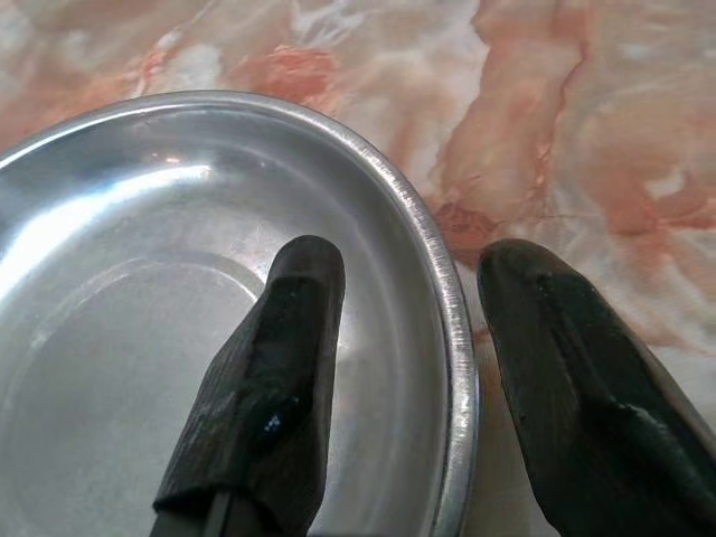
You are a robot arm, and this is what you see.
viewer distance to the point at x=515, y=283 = 79 millimeters
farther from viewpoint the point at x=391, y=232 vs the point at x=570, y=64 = the point at x=570, y=64
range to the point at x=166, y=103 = 150 millimeters
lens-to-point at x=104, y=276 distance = 161 millimeters
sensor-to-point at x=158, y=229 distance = 161 millimeters
